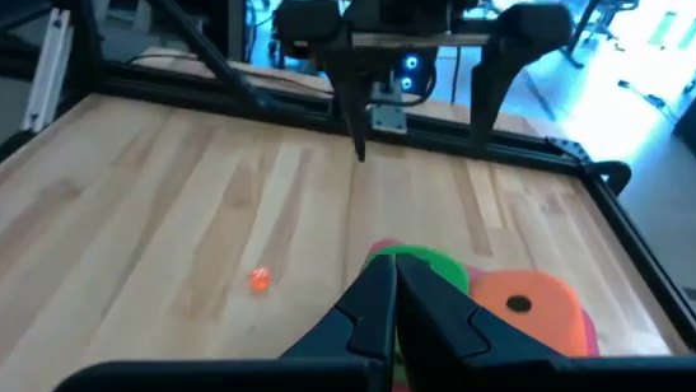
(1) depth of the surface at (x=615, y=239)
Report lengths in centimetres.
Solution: It's roughly 51.7 centimetres from the lens.
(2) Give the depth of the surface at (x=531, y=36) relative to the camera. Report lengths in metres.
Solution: Depth: 0.254 metres.
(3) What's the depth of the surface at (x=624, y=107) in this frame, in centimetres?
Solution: 338.1 centimetres from the camera.
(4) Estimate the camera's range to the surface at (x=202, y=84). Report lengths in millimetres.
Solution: The camera is 616 millimetres from the surface at (x=202, y=84).
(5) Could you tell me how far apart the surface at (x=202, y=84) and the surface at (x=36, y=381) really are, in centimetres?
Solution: ~44.0 centimetres
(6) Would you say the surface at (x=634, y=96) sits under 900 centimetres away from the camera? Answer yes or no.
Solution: yes
